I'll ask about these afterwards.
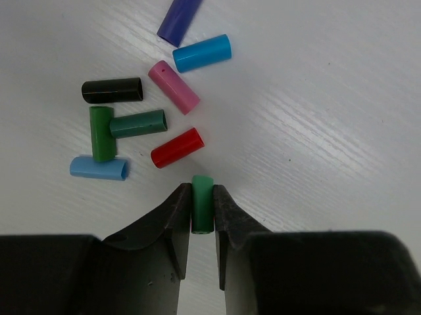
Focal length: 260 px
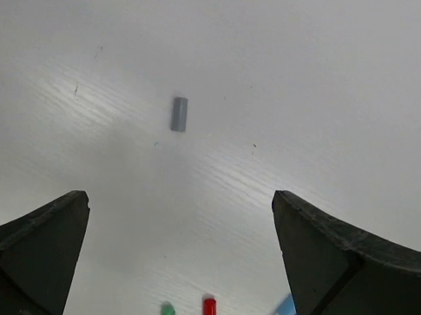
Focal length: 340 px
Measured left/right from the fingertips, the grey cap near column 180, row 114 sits 6 mm to the left.
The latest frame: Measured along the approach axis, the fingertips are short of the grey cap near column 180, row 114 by 143 mm.
